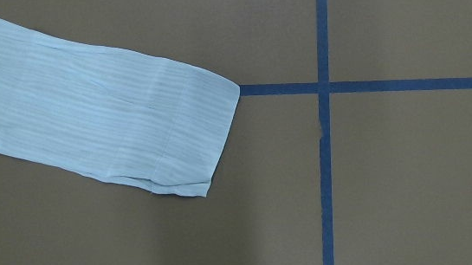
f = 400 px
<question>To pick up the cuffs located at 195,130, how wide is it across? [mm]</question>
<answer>roughly 51 mm</answer>
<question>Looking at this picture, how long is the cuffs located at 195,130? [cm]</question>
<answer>Estimated 11.1 cm.</answer>
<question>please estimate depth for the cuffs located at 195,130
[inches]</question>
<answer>Looks like 14.2 in.</answer>
